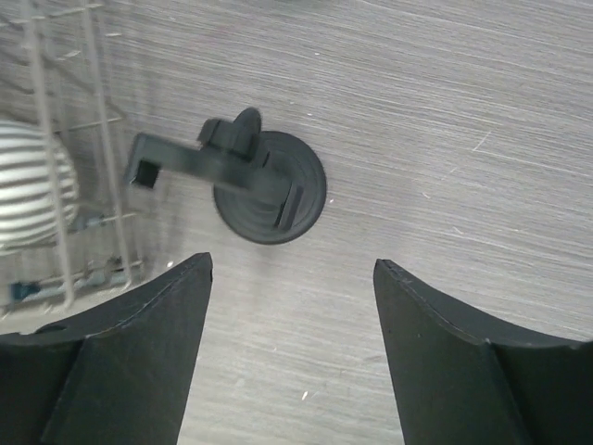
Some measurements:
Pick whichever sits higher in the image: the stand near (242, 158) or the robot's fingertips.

the stand near (242, 158)

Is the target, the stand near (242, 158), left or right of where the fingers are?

left

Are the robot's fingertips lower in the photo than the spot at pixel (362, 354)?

no

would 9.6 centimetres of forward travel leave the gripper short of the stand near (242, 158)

no

